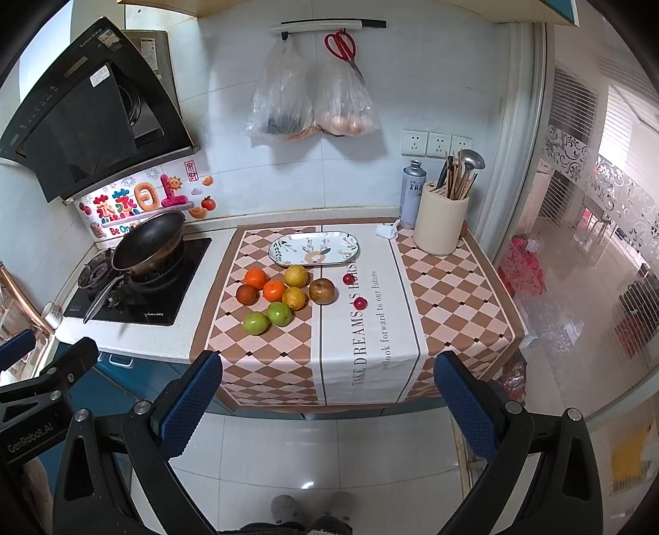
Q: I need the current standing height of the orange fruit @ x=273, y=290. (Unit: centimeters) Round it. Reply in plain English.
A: As it sits, the orange fruit @ x=273, y=290 is 5 cm tall.
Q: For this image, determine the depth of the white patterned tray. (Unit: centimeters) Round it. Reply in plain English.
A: The camera sees the white patterned tray at a depth of 80 cm.
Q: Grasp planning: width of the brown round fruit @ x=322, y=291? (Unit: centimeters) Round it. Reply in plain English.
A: The breadth of the brown round fruit @ x=322, y=291 is about 6 cm.
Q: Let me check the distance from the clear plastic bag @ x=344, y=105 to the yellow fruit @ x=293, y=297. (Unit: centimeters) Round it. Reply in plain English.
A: A straight line from the clear plastic bag @ x=344, y=105 to the yellow fruit @ x=293, y=297 would be 52 cm long.
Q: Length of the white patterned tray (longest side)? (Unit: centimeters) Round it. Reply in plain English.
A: The longest measurement of the white patterned tray is around 28 cm.
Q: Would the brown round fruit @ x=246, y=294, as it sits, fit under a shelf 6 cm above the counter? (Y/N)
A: Y.
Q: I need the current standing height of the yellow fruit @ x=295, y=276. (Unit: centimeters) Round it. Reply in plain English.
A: The yellow fruit @ x=295, y=276 stands 6 cm high.
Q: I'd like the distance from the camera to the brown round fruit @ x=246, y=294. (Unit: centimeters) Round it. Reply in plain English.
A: From where the picture was taken, the brown round fruit @ x=246, y=294 is about 64 cm away.
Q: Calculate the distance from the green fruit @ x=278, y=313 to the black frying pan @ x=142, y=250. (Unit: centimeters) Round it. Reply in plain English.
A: As the crow flies, the green fruit @ x=278, y=313 to the black frying pan @ x=142, y=250 is 62 cm.
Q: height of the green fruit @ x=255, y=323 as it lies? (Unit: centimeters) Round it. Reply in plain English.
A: In this pose, the height of the green fruit @ x=255, y=323 is 4 cm.
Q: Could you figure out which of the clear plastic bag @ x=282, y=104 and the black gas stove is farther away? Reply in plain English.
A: Given the clear plastic bag @ x=282, y=104 and the black gas stove, the farther one from the lens is the black gas stove.
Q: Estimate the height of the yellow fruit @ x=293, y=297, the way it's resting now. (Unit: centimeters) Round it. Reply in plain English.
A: The yellow fruit @ x=293, y=297 rises 5 cm from the counter.
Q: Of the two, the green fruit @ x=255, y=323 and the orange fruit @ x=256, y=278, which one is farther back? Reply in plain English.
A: Of the pair the green fruit @ x=255, y=323 and the orange fruit @ x=256, y=278, the one farther out is the orange fruit.
